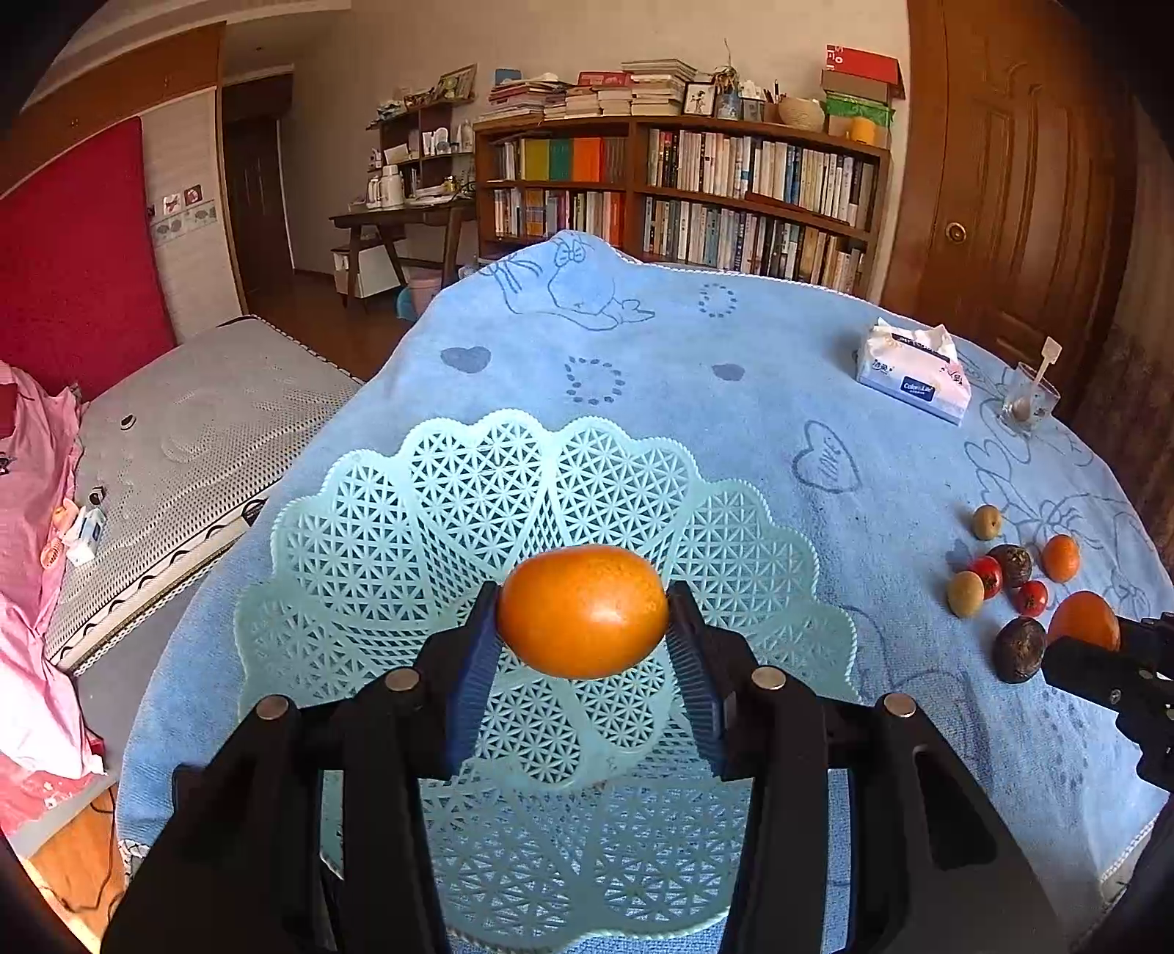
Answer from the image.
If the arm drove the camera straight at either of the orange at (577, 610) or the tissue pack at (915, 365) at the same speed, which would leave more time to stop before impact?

The tissue pack.

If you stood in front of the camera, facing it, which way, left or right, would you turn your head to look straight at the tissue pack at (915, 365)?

Left.

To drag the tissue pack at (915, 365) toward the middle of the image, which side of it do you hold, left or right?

Left.

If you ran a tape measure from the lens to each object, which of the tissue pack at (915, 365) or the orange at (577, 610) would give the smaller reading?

The orange.

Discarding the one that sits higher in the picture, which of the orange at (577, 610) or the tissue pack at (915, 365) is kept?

The orange.

